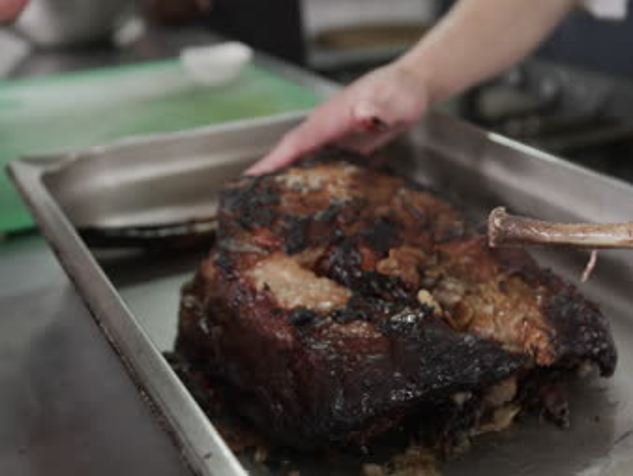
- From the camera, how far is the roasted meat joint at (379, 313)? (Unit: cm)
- 78.4 centimeters.
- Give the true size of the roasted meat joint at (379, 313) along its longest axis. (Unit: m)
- 0.270 meters.
